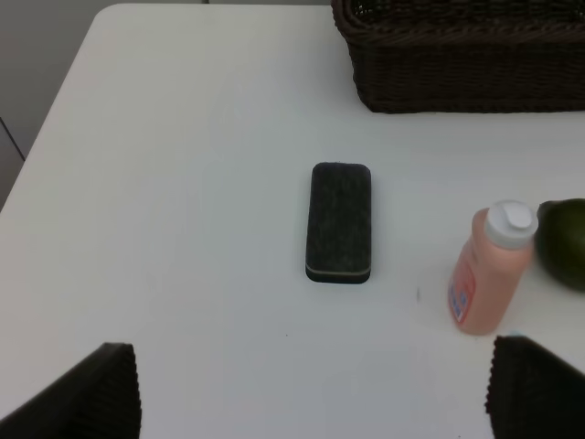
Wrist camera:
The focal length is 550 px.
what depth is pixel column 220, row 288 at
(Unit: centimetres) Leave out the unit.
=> 36.6
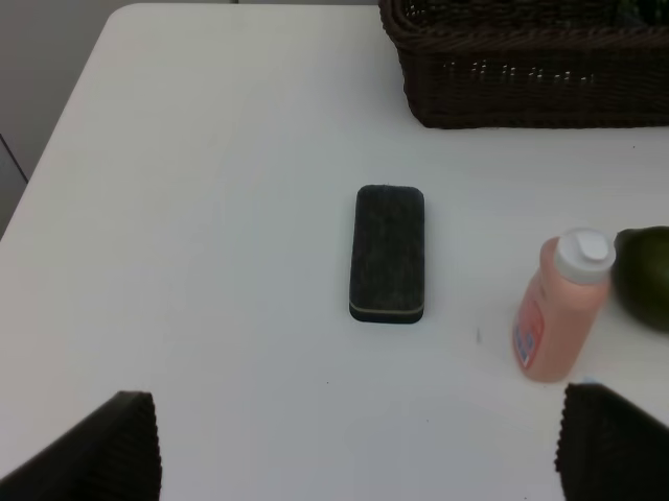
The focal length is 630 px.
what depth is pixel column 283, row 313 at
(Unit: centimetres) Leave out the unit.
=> 43.4
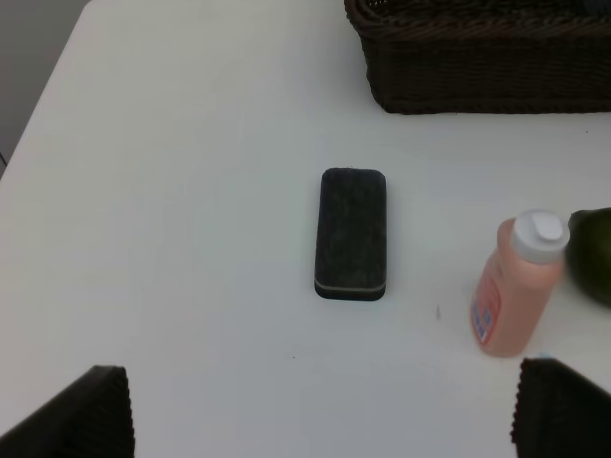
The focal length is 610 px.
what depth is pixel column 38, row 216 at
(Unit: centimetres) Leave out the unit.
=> 41.1
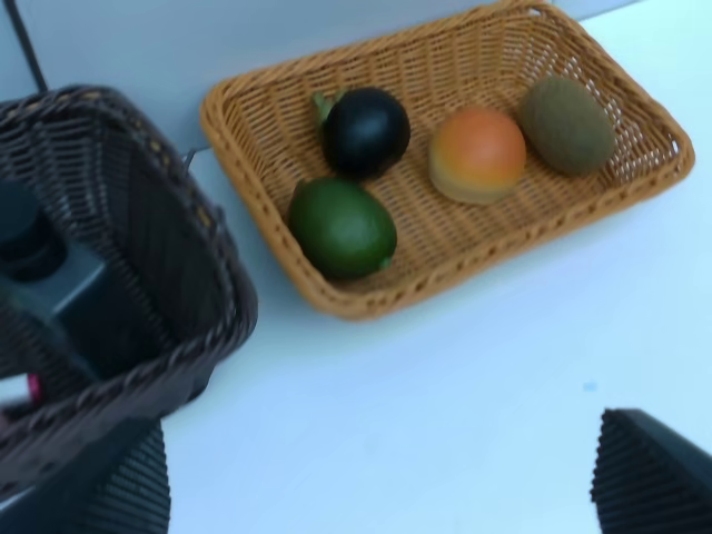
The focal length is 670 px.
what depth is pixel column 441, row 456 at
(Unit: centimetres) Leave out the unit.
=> 40.7
